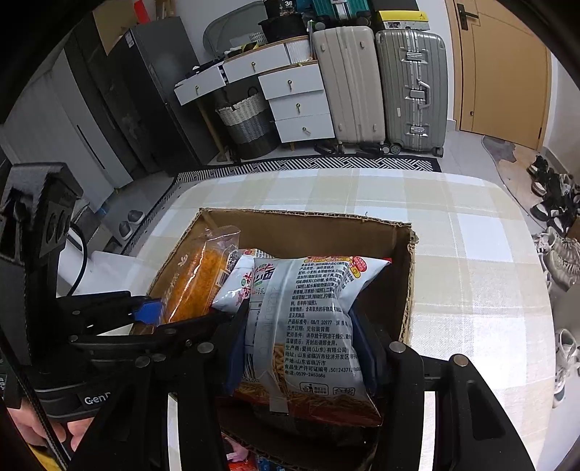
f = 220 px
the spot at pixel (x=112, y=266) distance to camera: 0.573 metres
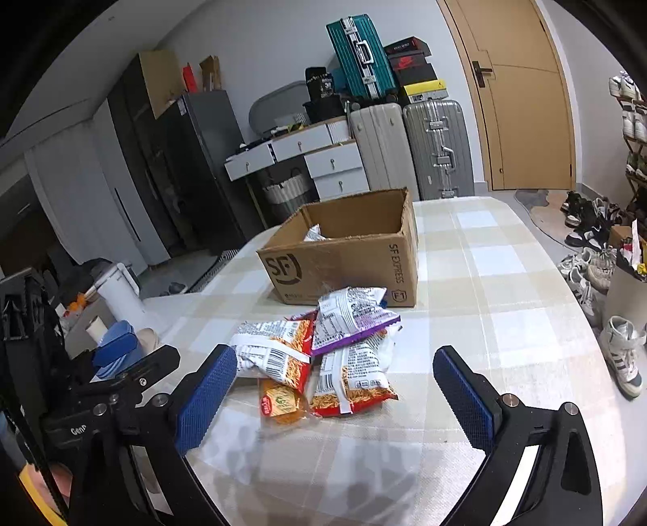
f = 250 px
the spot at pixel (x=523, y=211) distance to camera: 1.487 metres
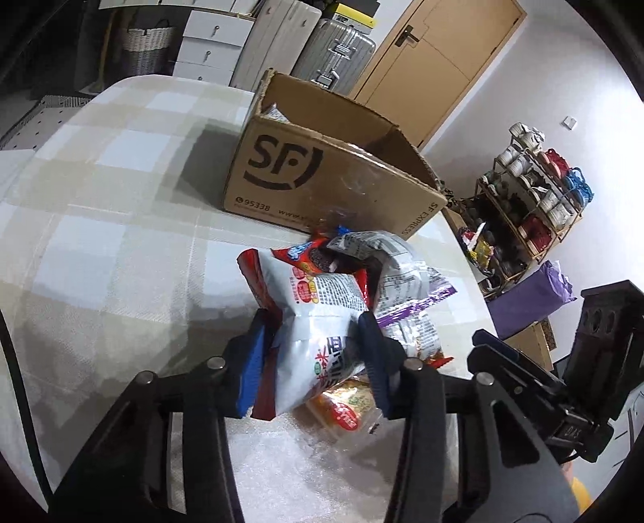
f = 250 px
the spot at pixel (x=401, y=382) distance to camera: 0.073 metres
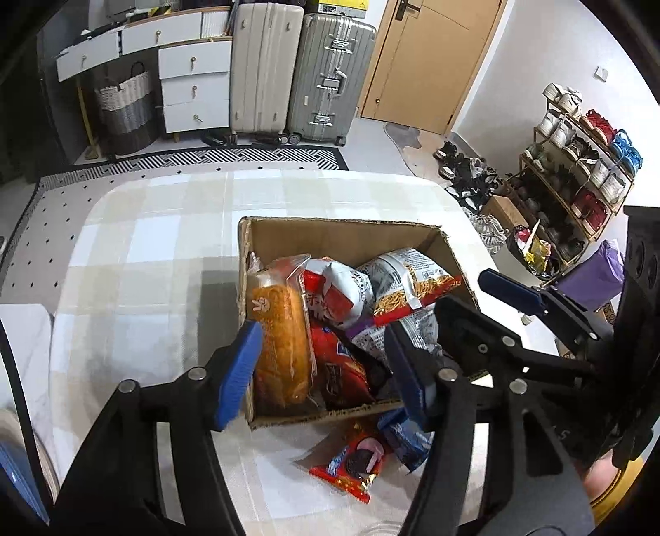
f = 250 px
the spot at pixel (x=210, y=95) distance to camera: 1.046 metres
